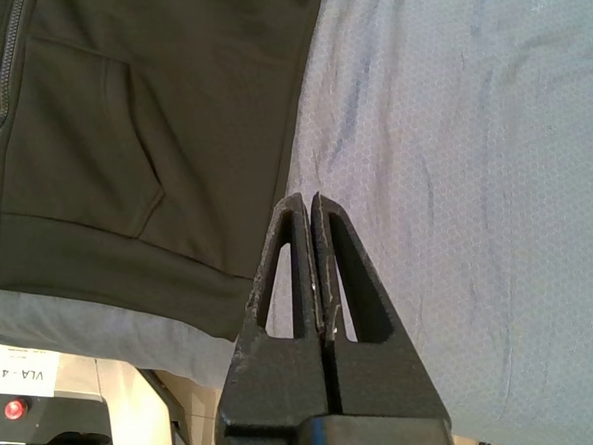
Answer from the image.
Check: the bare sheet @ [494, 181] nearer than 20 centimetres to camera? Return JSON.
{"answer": false}
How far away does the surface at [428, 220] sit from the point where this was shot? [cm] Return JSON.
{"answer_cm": 36.3}
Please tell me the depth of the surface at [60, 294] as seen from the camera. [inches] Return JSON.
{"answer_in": 12.5}
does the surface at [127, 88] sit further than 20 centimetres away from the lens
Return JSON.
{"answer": true}
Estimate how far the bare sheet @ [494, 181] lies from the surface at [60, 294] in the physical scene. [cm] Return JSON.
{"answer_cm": 37.0}
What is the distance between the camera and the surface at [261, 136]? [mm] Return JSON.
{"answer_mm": 349}
